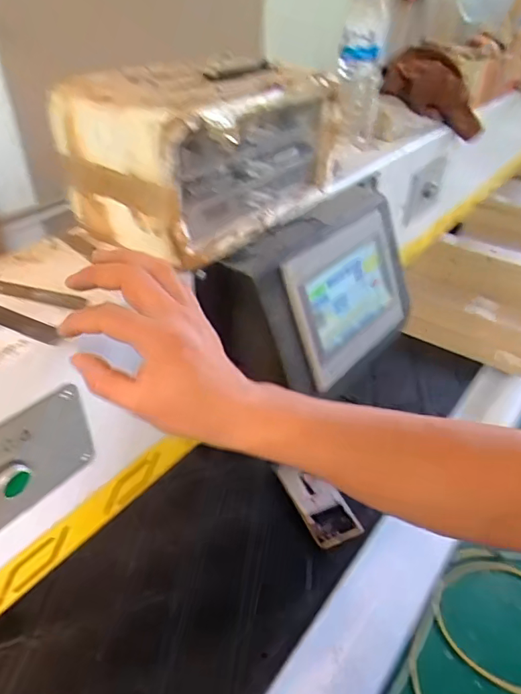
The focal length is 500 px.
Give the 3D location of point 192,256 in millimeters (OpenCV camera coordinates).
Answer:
(-62, -82, 451)

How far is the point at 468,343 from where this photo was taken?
3.789 feet

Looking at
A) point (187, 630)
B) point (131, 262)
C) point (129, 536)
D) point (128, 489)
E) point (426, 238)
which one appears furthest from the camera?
point (426, 238)

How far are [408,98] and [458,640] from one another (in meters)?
1.521

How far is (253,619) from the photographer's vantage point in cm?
68.9

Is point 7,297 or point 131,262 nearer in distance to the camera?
point 131,262

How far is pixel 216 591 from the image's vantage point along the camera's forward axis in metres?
0.718

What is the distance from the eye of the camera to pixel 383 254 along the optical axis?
25.40 inches

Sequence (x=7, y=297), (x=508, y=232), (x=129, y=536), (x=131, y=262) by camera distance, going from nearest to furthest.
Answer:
(x=131, y=262), (x=7, y=297), (x=129, y=536), (x=508, y=232)

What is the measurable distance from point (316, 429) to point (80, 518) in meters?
0.278

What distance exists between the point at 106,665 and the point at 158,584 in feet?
0.373

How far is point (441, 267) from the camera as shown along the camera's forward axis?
120.5 cm

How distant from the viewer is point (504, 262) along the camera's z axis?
47.22 inches

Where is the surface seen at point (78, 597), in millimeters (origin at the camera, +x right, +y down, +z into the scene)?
(-246, 339, 674)

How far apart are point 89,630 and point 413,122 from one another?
36.53 inches

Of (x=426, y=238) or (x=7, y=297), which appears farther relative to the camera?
(x=426, y=238)

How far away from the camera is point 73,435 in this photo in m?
0.441

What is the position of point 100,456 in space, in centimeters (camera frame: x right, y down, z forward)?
(-15.5, 10.6, 48.3)

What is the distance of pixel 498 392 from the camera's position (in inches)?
44.37

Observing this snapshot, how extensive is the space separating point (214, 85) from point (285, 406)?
0.295 meters

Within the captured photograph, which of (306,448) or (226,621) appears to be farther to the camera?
(226,621)

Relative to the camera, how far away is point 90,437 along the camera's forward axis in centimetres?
46.3

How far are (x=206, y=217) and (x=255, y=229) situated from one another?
0.055 metres
